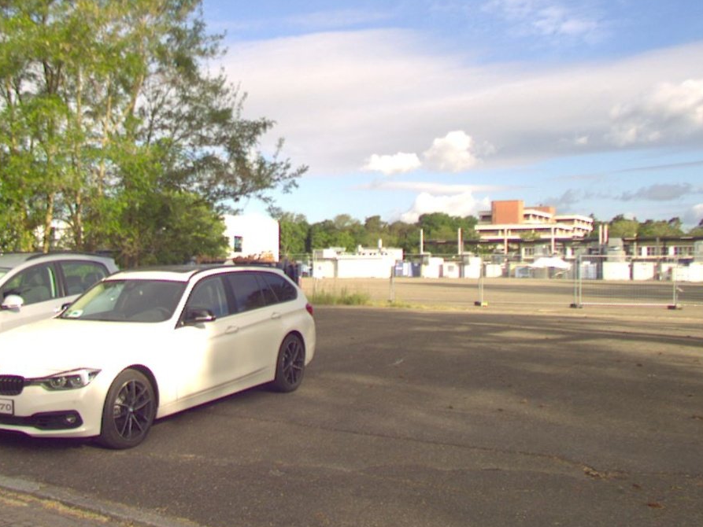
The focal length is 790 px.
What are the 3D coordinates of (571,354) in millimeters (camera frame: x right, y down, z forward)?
(3100, 1280, 12213)

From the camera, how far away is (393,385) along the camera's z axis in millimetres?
9481

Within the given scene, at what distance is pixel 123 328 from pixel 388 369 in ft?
15.1

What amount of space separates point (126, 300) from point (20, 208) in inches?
278

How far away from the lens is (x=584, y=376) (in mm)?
10194

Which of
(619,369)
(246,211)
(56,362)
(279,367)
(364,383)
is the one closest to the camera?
(56,362)

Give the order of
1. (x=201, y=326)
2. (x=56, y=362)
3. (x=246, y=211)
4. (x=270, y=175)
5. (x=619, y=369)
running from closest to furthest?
1. (x=56, y=362)
2. (x=201, y=326)
3. (x=619, y=369)
4. (x=246, y=211)
5. (x=270, y=175)

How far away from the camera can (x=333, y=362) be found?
37.1 feet

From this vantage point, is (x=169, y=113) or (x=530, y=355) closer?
(x=530, y=355)

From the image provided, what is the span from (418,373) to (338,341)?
365cm

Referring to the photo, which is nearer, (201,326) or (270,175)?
(201,326)

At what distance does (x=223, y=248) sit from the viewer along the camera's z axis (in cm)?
2168

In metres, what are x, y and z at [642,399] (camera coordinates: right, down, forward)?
(2.91, 1.36, 8.78)

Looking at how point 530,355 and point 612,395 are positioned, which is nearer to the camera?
point 612,395

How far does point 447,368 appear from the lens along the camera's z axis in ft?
35.7

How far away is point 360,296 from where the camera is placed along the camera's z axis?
31317mm

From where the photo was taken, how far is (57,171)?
538 inches

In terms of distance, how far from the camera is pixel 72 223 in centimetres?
1918

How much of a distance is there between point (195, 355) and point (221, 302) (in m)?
0.90

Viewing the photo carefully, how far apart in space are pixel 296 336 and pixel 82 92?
1305 cm

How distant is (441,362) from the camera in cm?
1160

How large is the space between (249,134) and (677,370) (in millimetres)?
13055

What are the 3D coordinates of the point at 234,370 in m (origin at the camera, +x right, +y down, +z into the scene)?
(-1.16, 1.03, 7.67)
